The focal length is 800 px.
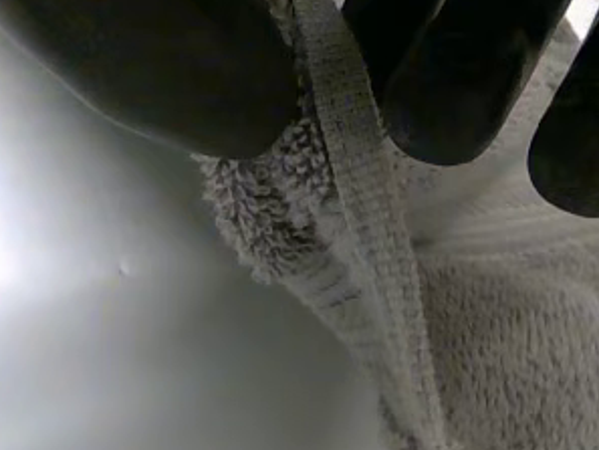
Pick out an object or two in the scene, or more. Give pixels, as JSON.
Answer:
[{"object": "towel", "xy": [507, 404]}]

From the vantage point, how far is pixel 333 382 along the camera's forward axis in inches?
8.36

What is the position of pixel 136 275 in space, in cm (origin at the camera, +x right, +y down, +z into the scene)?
(-4.2, 1.3, 20.9)

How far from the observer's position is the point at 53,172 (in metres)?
0.219

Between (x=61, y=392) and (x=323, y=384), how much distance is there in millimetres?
67

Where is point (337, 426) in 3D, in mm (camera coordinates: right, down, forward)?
(10, 52, 204)

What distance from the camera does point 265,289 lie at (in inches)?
8.72

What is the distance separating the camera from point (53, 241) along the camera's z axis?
8.07 inches

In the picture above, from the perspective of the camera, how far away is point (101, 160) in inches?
8.99

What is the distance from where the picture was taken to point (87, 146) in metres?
0.229

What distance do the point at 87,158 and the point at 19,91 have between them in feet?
0.098

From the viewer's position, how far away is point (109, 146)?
23.3 centimetres

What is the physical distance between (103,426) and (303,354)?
0.057 m

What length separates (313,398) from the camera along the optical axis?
20.6 centimetres
